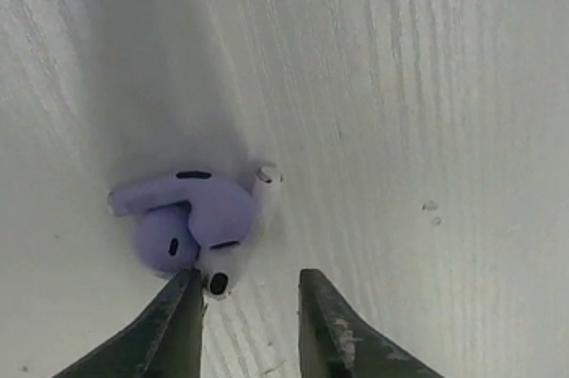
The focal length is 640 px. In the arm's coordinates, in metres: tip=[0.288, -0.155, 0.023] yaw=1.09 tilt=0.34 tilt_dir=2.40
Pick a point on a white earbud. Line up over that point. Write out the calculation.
White earbud: at (220, 266)
Going straight down, the gripper lands at: (245, 261)
Error right in the picture ≈ -0.006 m
Error up in the picture ≈ 0.001 m
Picture right, in the arm's axes = (cos(yaw), sin(yaw)) = (cos(1.09), sin(1.09)) = (0.462, 0.887)
Picture up, in the arm's axes = (-sin(yaw), cos(yaw)) = (-0.887, 0.462)
Move = error right × picture right + error up × picture up = -0.006 × (0.462, 0.887) + 0.001 × (-0.887, 0.462) = (-0.004, -0.005) m
Goal = tip + move = (0.288, -0.155) + (-0.004, -0.005) = (0.284, -0.160) m
Length of the move = √((-0.004)² + (-0.005)²) = 0.006 m
Already lined up (within 0.02 m)? 0.006 < 0.02, so yes
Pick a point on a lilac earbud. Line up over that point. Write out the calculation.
Lilac earbud: at (224, 209)
Going straight down, the gripper lands at: (245, 261)
Error right in the picture ≈ -0.004 m
Error up in the picture ≈ 0.017 m
Picture right, in the arm's axes = (cos(yaw), sin(yaw)) = (cos(1.09), sin(1.09)) = (0.462, 0.887)
Picture up, in the arm's axes = (-sin(yaw), cos(yaw)) = (-0.887, 0.462)
Move = error right × picture right + error up × picture up = -0.004 × (0.462, 0.887) + 0.017 × (-0.887, 0.462) = (-0.017, 0.004) m
Goal = tip + move = (0.288, -0.155) + (-0.017, 0.004) = (0.271, -0.151) m
Length of the move = √((-0.017)² + 0.004²) = 0.017 m
Already lined up (within 0.02 m)? 0.017 < 0.02, so yes
